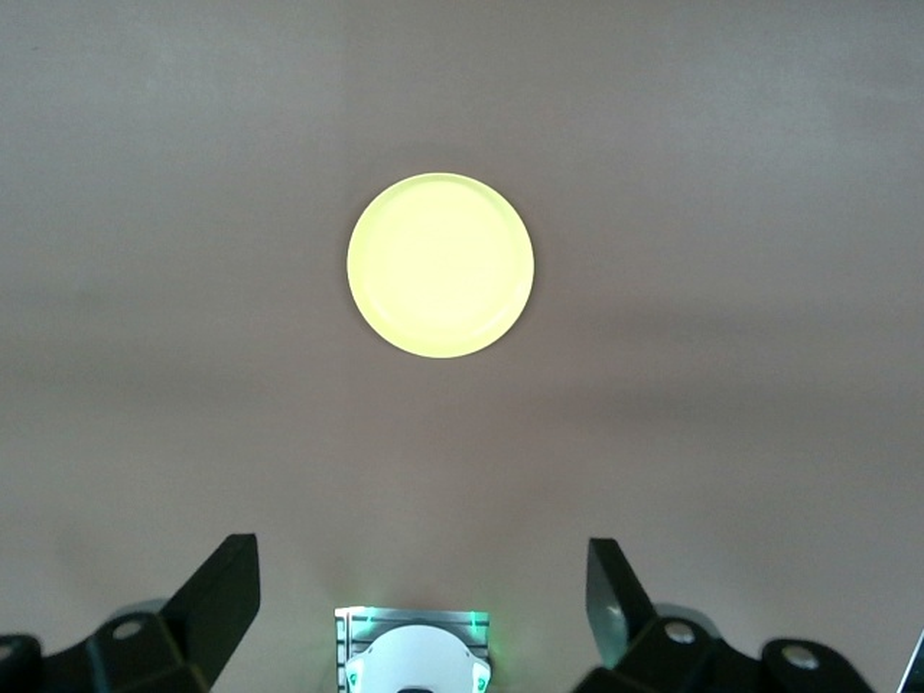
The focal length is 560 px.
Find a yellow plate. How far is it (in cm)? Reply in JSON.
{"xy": [441, 249], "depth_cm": 56.1}
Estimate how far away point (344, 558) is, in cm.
67.6
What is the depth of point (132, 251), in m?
0.561
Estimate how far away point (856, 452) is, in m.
0.639
